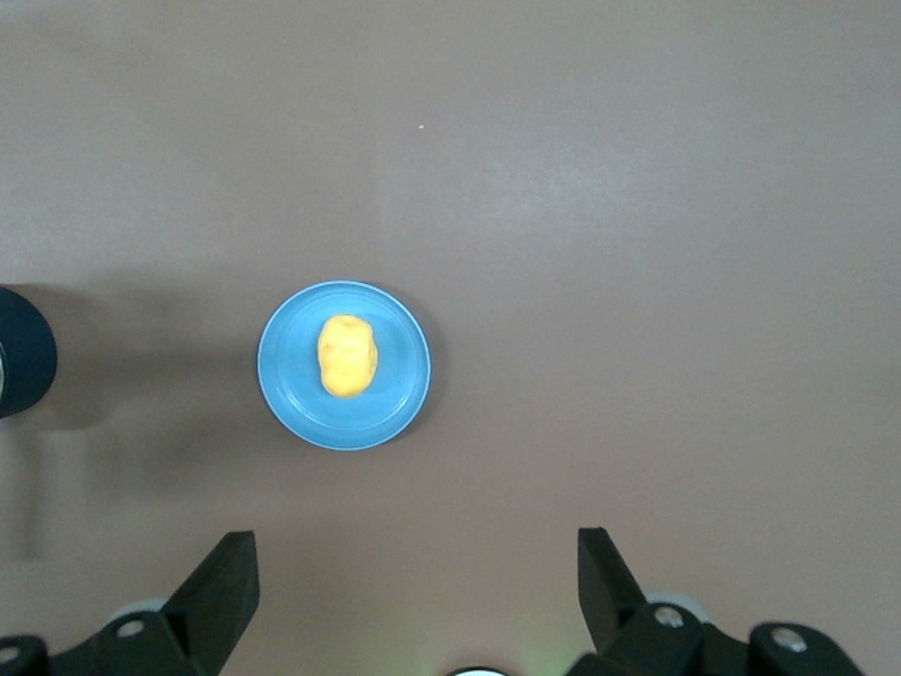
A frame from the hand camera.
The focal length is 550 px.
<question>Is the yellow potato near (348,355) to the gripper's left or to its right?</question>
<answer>Left</answer>
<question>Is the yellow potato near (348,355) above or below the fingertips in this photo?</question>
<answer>Above</answer>
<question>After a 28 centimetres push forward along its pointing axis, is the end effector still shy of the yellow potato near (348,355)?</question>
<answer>Yes</answer>
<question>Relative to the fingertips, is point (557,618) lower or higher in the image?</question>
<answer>Lower</answer>
